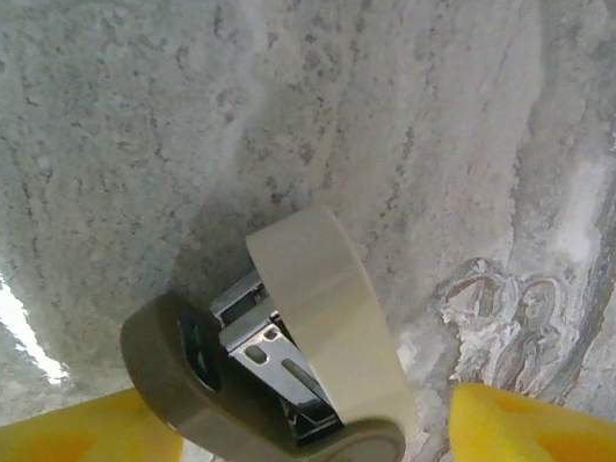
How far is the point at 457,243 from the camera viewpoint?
111 mm

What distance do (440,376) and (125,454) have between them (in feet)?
0.329

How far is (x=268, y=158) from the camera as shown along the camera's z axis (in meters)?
0.084

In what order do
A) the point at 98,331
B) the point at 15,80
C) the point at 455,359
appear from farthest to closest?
the point at 455,359 > the point at 98,331 > the point at 15,80

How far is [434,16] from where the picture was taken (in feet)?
0.264

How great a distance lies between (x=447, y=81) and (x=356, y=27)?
2.2cm

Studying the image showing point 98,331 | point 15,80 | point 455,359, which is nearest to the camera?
point 15,80

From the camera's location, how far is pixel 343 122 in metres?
0.085

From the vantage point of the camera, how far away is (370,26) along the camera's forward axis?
0.254 feet

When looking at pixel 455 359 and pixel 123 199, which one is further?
pixel 455 359

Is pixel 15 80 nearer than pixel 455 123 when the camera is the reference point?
Yes

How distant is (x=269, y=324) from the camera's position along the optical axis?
7.6 centimetres

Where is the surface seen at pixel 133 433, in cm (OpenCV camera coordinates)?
(-2.6, 3.0, 6.7)

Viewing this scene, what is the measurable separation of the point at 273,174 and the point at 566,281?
100 millimetres

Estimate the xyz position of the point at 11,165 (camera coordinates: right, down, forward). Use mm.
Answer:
(-46, -10, 70)

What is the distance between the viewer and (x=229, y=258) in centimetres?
9.2

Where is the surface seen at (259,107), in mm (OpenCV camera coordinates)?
(-8, -21, 78)

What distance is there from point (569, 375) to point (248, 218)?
14.3 centimetres

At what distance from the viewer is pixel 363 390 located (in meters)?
0.086

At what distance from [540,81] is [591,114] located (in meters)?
0.020

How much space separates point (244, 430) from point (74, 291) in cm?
4.0

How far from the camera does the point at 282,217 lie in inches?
3.58

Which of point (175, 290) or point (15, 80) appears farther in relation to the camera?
point (175, 290)
